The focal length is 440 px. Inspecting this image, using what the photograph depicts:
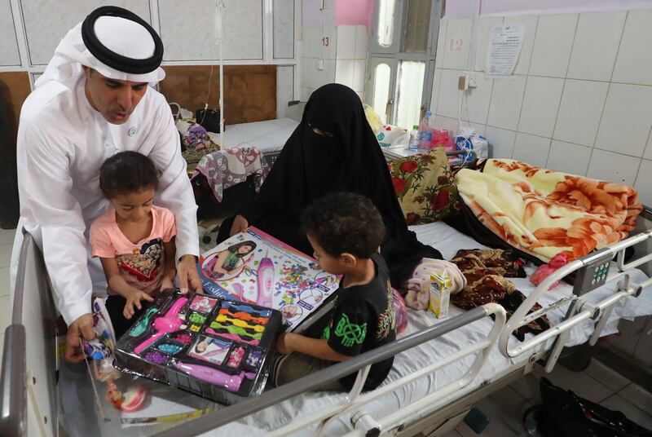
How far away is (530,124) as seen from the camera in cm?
295

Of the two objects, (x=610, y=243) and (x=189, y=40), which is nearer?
(x=610, y=243)

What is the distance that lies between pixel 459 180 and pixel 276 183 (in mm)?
1223

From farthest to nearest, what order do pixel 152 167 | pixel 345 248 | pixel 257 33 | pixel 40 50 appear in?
1. pixel 257 33
2. pixel 40 50
3. pixel 152 167
4. pixel 345 248

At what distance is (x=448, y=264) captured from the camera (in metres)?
2.03

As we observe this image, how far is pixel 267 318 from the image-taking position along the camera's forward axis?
1.53 metres

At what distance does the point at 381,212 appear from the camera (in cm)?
231

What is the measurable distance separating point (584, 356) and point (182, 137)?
12.0 ft

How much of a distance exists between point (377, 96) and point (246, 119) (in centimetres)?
163

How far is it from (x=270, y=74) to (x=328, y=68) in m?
0.84

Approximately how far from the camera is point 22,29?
13.1 ft

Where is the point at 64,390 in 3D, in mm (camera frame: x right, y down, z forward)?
(-803, 527, 1365)

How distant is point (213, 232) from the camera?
11.3ft

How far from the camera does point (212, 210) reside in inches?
139

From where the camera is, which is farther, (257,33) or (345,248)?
(257,33)

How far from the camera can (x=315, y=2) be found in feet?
16.2

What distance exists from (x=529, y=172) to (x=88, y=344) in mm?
2578

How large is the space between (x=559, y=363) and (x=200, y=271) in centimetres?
217

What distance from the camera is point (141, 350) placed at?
1.32 m

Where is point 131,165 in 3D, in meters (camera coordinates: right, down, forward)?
(-0.64, -0.17, 1.47)

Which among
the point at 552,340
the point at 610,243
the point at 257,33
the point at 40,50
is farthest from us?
the point at 257,33

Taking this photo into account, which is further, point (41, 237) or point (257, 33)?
point (257, 33)

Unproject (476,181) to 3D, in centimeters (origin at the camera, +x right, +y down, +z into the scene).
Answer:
(95, -24, 282)
